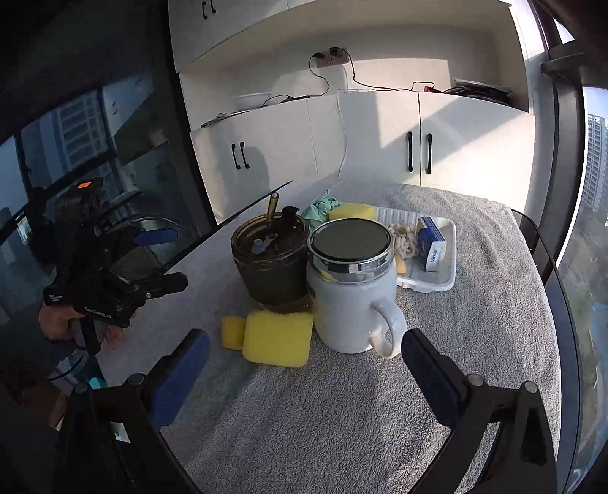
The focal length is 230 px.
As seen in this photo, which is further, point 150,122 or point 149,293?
point 150,122

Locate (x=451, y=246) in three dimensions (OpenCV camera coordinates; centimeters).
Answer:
(22.6, -2.7, 30.6)

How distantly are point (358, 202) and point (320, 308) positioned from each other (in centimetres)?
39.9

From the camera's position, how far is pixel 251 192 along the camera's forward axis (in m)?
1.086

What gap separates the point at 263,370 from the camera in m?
0.234

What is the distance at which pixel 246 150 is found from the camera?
3.094 ft

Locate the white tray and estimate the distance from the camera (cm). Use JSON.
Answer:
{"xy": [443, 281], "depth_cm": 26.4}

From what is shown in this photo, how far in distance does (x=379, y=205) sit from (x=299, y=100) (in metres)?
0.517

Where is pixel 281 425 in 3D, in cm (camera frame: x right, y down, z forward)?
(-2.2, 15.3, 18.1)

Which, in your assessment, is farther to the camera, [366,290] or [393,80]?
[393,80]

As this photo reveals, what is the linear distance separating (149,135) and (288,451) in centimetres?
193.1

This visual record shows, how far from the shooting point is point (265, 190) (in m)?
1.035

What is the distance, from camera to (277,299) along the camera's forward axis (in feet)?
0.819

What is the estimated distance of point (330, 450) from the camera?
0.156 metres

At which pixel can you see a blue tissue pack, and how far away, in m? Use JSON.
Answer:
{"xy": [431, 243], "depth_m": 0.283}

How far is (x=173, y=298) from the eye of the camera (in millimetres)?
357

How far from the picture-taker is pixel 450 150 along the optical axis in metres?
0.539

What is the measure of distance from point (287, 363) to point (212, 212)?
1.341m

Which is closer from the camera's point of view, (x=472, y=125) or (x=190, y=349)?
(x=190, y=349)
